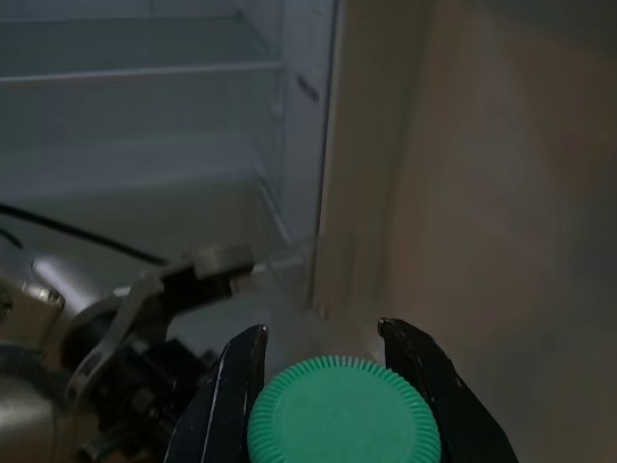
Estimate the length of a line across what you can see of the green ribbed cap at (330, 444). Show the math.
Real size ≈ 2.8 cm
Endpoints: (248, 444), (438, 444)
Size in the image = 438 - 248 = 190 px
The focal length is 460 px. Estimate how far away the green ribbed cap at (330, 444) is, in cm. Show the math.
Depth = focal length × real size / size in the image = 460 × 2.8 / 190 = 6.8 cm
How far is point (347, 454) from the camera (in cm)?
6.5
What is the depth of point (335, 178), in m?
0.415
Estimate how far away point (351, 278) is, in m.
0.485
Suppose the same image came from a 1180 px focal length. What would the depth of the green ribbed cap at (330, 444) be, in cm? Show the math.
Depth = focal length × real size / size in the image = 1180 × 2.8 / 190 = 17.4 cm
